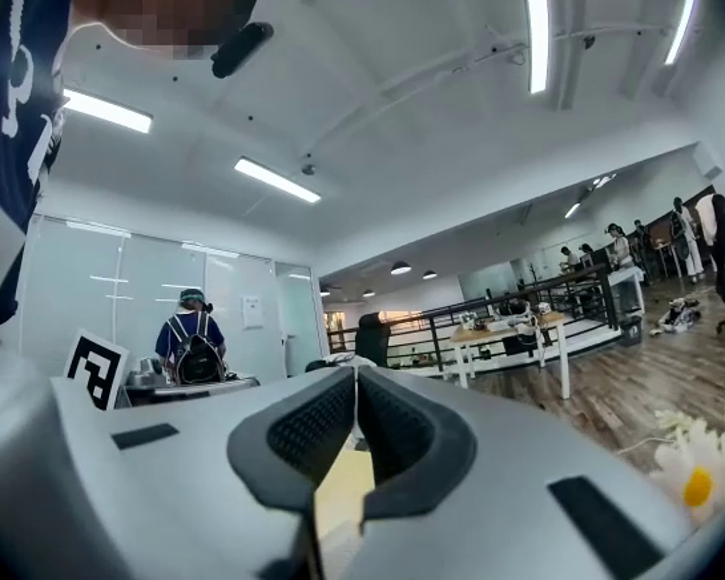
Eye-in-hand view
measured depth of point x=226, y=141: 2.1 metres
camera-nearest of point x=214, y=129 and point x=214, y=170: point x=214, y=129
depth order point x=206, y=121 vs point x=508, y=172 - farther: point x=508, y=172
point x=174, y=258 z-depth: 2.1 metres
point x=174, y=258 ↔ point x=226, y=141 distance: 1.8 metres
point x=206, y=121 / point x=232, y=146 distance: 0.5 metres
